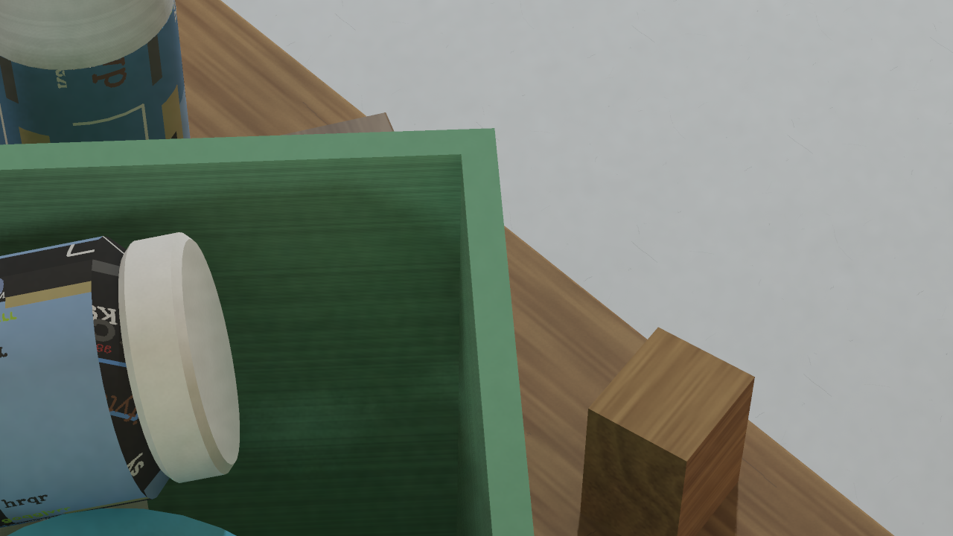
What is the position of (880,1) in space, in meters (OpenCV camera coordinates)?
(0.378, -0.249, 2.149)

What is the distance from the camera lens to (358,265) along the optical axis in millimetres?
609

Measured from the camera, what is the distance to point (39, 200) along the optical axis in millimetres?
584

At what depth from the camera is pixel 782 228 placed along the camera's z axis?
1.95m

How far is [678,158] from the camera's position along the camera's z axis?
6.576 ft

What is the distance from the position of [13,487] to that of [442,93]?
1547mm

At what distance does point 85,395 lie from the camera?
1.695ft

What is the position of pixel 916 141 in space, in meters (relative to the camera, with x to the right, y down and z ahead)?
(0.387, -0.111, 2.023)

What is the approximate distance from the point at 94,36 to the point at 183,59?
181mm

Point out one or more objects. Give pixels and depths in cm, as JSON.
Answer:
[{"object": "jar", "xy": [110, 376], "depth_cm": 51.8}]

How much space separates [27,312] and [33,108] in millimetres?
184

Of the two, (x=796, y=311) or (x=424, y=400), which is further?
(x=796, y=311)

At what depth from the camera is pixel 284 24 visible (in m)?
2.12

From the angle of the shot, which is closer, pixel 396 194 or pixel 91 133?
pixel 396 194

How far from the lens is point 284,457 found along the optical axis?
667mm

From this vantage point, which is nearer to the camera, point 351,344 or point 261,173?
point 261,173

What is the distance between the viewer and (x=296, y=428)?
65.8cm

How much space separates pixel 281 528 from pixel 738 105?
140.8cm
